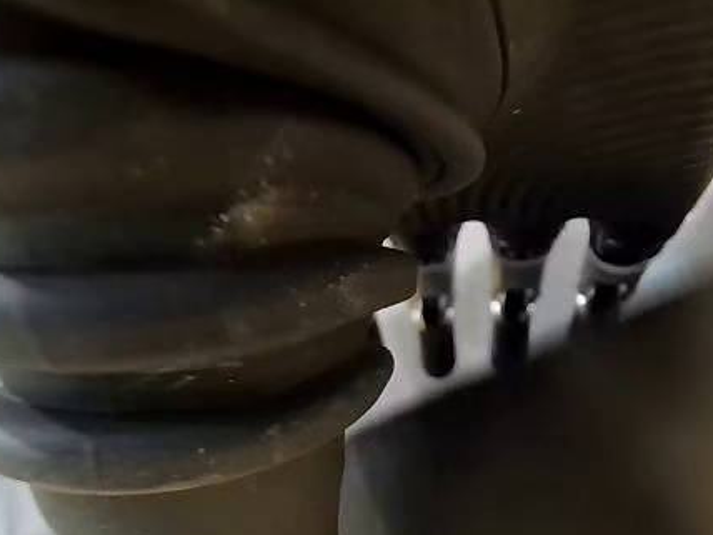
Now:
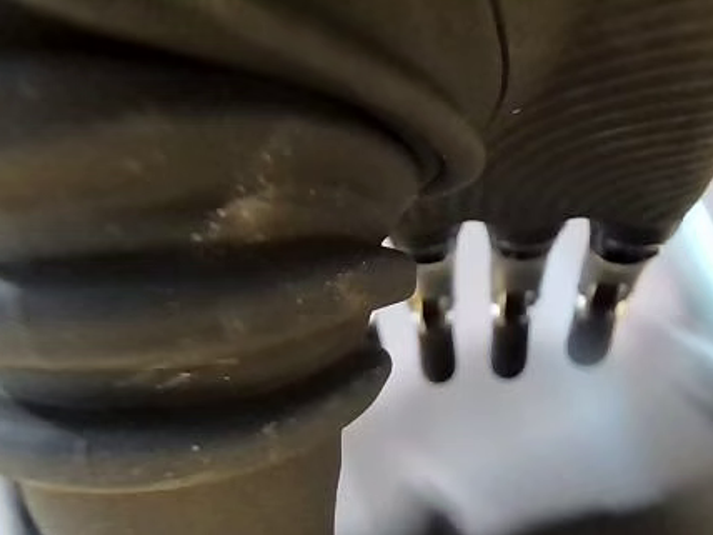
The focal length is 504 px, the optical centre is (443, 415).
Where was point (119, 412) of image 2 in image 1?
on the gripper
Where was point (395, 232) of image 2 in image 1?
on the gripper
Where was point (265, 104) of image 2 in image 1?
on the gripper
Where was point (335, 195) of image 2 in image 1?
on the gripper
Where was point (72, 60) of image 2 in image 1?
on the gripper
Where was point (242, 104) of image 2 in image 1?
on the gripper
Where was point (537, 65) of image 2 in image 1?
on the gripper
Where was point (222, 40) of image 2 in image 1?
on the gripper
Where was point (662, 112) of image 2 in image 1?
on the gripper
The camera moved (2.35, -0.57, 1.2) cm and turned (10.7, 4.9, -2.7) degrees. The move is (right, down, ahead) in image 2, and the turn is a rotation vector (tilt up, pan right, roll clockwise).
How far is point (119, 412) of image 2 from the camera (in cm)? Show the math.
Match in image 1: it moves with the camera, so can't triangulate
Depth by eye: about 5.5 cm
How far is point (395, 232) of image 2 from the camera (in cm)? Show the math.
Match in image 1: it moves with the camera, so can't triangulate
Depth by eye: about 9.9 cm
